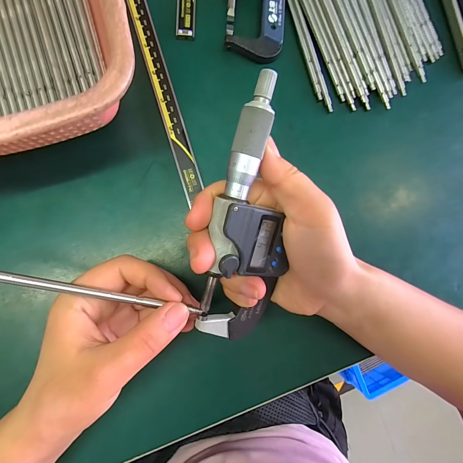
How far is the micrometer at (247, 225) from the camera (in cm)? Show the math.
Edge pixels: (269, 69), (235, 339)
Actual size ≈ 16.0 cm
Apparent size = sqrt((269 - 235)^2 + (339 - 69)^2) = 272 px
Focal length ≈ 280 px
Distance from the camera = focal length * actual size / apparent size = 280 * 16.0 / 272 = 16.5 cm
